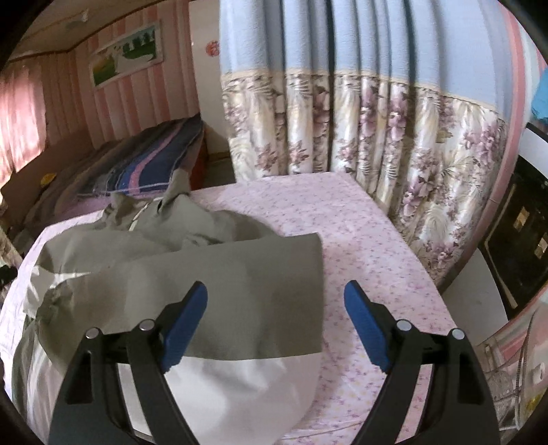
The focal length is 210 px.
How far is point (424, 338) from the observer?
61mm

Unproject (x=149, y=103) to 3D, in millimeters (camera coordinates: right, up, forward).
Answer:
(-1830, 1770, 2285)

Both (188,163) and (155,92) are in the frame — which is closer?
(188,163)

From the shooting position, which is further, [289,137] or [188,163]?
[188,163]

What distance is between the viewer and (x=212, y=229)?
0.266 meters

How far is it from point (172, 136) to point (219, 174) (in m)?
0.653

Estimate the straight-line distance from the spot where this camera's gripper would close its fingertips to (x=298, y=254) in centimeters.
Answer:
7.1

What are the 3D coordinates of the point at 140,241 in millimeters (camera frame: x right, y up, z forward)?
(-201, -25, 268)

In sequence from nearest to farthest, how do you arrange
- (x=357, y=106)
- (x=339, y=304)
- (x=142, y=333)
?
(x=142, y=333), (x=339, y=304), (x=357, y=106)

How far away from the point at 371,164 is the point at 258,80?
32.5 cm

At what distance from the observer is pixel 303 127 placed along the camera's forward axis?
15.48 inches

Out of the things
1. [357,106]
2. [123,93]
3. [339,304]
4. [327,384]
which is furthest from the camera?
[123,93]

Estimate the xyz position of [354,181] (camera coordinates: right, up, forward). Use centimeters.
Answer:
(17.0, 9.2, 42.3)

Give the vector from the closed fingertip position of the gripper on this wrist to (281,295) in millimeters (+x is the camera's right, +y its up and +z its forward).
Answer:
(5, -22, 38)

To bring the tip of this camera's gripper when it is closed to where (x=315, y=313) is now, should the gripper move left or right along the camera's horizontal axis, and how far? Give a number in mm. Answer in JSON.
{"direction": "right", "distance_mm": 32}

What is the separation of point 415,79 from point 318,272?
0.483 m

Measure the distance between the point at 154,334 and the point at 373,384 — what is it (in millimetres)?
191

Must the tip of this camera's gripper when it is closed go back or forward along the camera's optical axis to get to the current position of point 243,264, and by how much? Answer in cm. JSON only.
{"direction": "forward", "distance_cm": 5.9}

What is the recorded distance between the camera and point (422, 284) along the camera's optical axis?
0.710 feet

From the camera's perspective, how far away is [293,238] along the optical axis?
20.8 cm

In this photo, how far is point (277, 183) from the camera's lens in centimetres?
42.3

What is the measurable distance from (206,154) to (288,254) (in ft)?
7.744

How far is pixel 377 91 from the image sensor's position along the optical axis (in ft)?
1.150

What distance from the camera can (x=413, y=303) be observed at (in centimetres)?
19.9

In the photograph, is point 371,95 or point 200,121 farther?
point 200,121

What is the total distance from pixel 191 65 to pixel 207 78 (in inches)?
27.28

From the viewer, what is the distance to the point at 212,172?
85.72 inches
